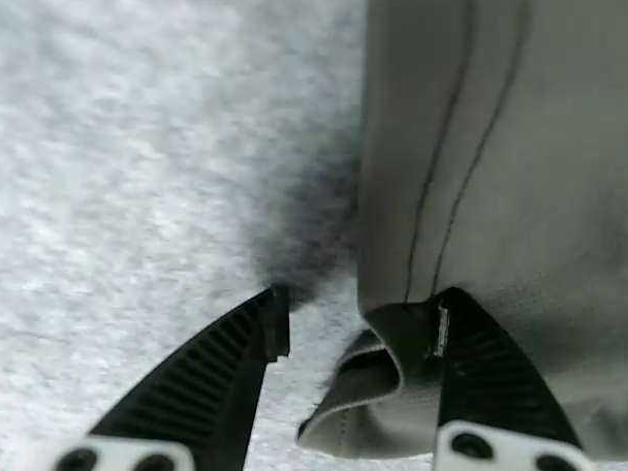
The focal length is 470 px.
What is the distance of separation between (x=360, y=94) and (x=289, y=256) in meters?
0.048

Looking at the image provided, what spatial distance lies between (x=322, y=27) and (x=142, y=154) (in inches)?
1.73

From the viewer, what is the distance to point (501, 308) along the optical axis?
0.136 meters

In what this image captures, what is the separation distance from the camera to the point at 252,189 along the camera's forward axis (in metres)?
0.104

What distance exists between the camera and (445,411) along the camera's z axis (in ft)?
0.279

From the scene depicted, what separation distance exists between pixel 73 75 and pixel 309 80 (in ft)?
0.138

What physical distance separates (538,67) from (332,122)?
3.9cm

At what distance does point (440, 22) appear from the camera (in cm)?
8.0

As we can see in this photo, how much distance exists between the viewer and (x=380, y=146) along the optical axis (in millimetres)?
98

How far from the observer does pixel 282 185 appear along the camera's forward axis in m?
0.104

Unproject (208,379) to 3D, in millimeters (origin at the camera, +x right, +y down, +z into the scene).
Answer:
(-21, 29, 94)

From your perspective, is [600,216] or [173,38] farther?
[600,216]

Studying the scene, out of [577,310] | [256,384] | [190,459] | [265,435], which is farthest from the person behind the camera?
[265,435]

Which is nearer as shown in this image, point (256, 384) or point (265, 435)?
point (256, 384)

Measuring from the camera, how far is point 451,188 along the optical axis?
0.107 meters

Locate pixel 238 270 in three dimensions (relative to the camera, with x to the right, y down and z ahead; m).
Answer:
(-0.020, 0.009, 0.123)

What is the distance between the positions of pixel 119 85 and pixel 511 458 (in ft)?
0.298

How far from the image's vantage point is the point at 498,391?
89 millimetres

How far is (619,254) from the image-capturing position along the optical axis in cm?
12.2

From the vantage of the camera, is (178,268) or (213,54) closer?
(213,54)

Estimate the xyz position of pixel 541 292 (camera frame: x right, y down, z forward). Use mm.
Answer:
(64, 16, 133)

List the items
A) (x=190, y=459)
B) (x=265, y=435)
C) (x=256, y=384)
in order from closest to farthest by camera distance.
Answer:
(x=190, y=459)
(x=256, y=384)
(x=265, y=435)
